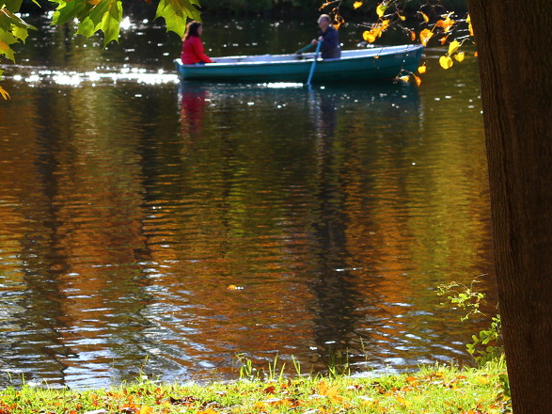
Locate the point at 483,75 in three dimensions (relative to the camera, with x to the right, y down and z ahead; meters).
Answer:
(0.73, -0.46, 8.79)

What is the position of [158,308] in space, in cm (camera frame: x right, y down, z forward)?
(-107, 92, 2272)

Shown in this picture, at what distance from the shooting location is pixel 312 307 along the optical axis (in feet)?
75.0

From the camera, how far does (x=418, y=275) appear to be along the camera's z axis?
81.7ft

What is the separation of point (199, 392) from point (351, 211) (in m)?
15.6

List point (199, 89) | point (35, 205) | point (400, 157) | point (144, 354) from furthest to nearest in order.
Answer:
point (199, 89) > point (400, 157) > point (35, 205) > point (144, 354)

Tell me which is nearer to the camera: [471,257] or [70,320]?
[70,320]

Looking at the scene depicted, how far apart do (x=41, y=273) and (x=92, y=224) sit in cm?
457

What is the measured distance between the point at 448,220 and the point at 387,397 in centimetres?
1485

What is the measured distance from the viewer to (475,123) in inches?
1795

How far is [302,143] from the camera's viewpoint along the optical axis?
42.2m

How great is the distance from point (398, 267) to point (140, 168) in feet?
39.6

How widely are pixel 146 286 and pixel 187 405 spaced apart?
936cm

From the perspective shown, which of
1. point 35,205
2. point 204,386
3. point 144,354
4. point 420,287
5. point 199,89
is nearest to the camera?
point 204,386

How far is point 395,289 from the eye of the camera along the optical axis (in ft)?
79.0

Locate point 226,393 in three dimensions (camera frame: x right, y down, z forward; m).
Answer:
(-0.31, 1.15, 15.37)

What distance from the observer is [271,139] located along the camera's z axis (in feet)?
141

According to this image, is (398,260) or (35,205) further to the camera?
(35,205)

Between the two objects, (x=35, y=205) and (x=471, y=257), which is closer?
(x=471, y=257)

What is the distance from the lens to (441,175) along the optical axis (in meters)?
35.7

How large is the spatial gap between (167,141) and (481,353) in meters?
30.1

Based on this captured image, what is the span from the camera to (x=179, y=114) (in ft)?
161

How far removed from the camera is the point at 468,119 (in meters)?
46.7
